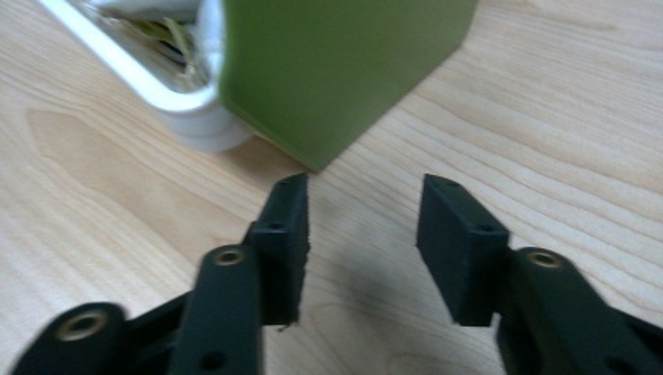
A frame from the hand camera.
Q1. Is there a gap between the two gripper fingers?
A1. Yes, they are open.

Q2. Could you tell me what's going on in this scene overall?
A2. A black two-fingered gripper is held open over a pale surface with a wood-grain pattern. Near the top are a plain green object with flat sides and a white tray or container with some items inside. Nothing is held between the fingers.

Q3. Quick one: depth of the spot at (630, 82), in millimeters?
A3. 174

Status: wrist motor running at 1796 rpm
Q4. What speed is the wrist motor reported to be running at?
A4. 1796 rpm

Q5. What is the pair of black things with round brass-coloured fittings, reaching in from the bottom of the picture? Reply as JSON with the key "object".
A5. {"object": "gripper fingers"}

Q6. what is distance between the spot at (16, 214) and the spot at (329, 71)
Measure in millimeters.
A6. 142

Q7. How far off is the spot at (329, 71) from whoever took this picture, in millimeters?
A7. 108

